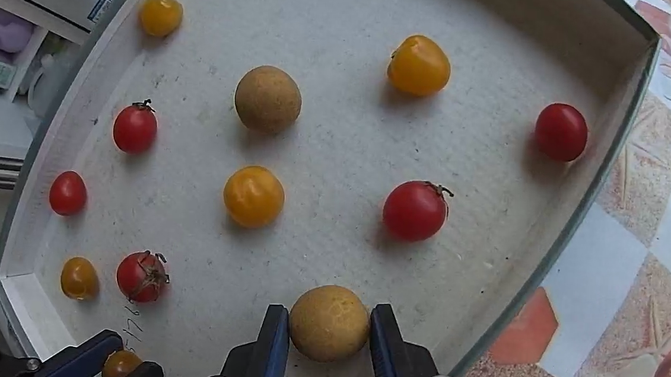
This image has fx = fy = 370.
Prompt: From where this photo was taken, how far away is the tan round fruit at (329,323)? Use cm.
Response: 11.0cm

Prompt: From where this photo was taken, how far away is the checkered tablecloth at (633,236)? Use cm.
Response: 10.5cm

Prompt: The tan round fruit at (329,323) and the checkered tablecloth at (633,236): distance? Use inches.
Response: 4.8in

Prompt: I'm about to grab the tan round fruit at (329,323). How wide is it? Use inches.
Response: 1.0in

